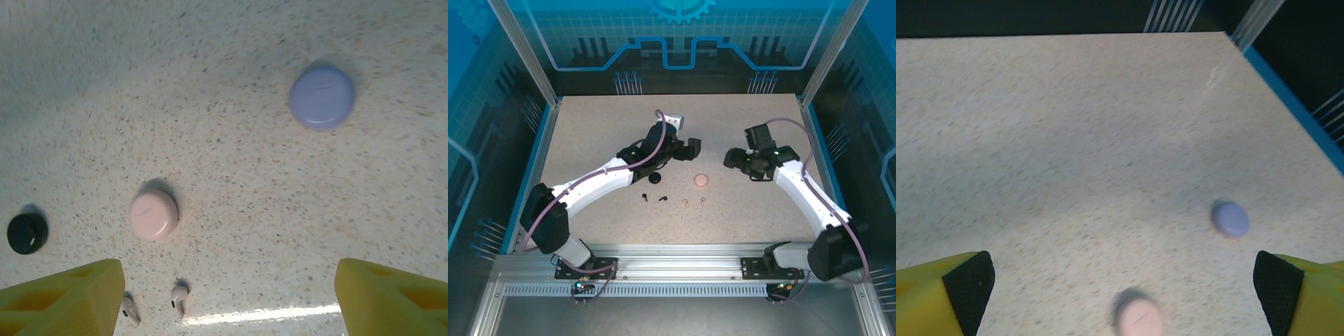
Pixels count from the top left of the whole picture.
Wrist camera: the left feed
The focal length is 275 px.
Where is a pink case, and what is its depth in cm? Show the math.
Location: (152, 214)
Edge pixels: (135, 197), (170, 231)
Size in pixels = sqrt((170 - 135)^2 + (231 - 197)^2) = 49 px
Physical size ≈ 4.8 cm
Distance = focal length * physical size / size in pixels = 275 * 4.8 / 49 = 26.9 cm
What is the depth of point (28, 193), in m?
0.336
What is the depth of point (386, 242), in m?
0.212
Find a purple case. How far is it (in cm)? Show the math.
Location: (321, 97)
Edge pixels: (300, 75), (343, 119)
Size in pixels = sqrt((343 - 300)^2 + (119 - 75)^2) = 62 px
Physical size ≈ 4.8 cm
Distance = focal length * physical size / size in pixels = 275 * 4.8 / 62 = 21.3 cm
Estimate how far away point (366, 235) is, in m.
0.216
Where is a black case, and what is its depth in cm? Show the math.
Location: (28, 234)
Edge pixels: (7, 239), (47, 226)
Size in pixels = sqrt((47 - 7)^2 + (239 - 226)^2) = 42 px
Physical size ≈ 4.6 cm
Distance = focal length * physical size / size in pixels = 275 * 4.6 / 42 = 30.1 cm
